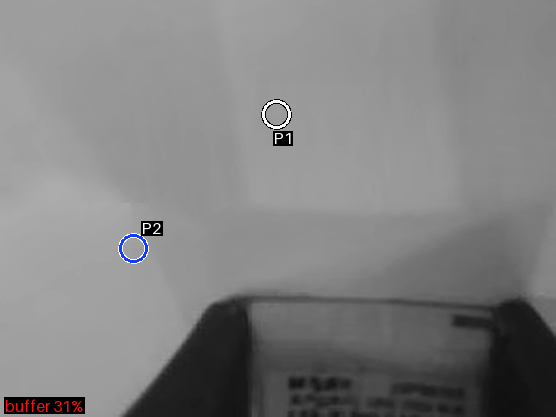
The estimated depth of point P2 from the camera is 0.121 m.
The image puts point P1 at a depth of 0.111 m.
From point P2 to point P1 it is 0.027 m.
